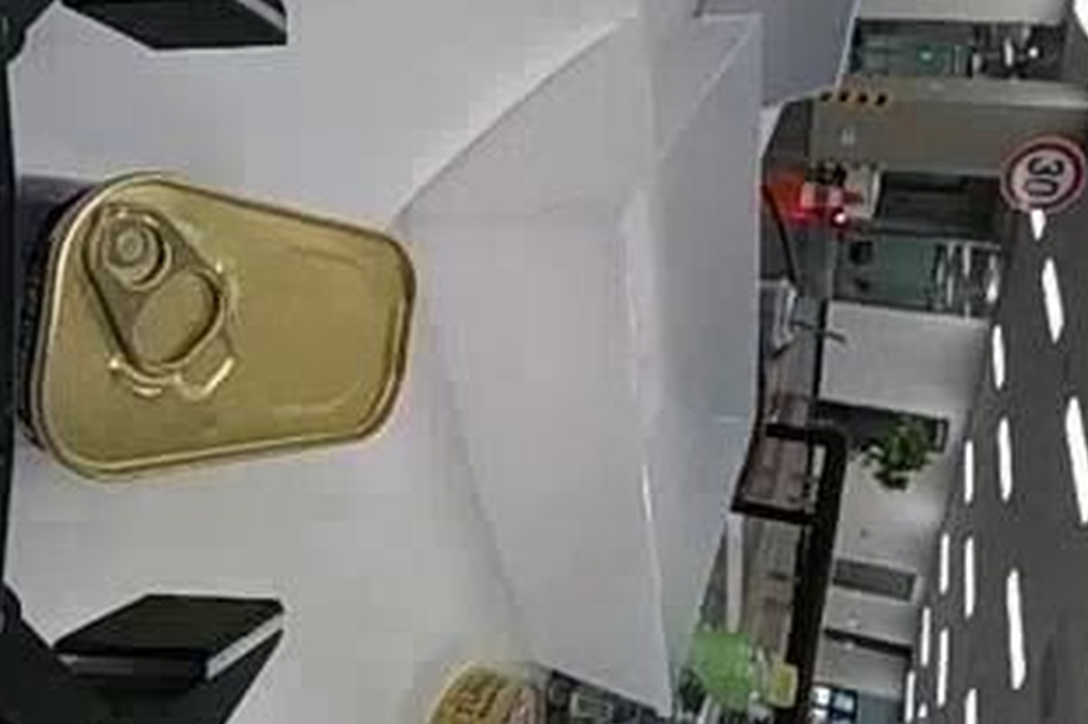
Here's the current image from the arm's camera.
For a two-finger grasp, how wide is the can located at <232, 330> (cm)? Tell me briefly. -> Measured across, the can located at <232, 330> comes to 5.4 cm.
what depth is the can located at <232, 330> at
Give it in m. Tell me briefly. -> The depth of the can located at <232, 330> is 0.158 m.
